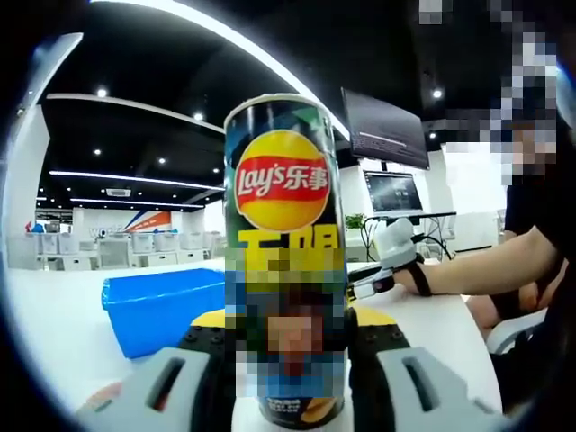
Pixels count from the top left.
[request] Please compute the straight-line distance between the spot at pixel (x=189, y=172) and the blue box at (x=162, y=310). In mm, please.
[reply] about 5346 mm
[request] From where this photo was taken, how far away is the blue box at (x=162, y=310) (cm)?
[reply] about 15.8 cm
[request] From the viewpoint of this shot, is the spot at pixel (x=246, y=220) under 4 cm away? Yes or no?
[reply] no
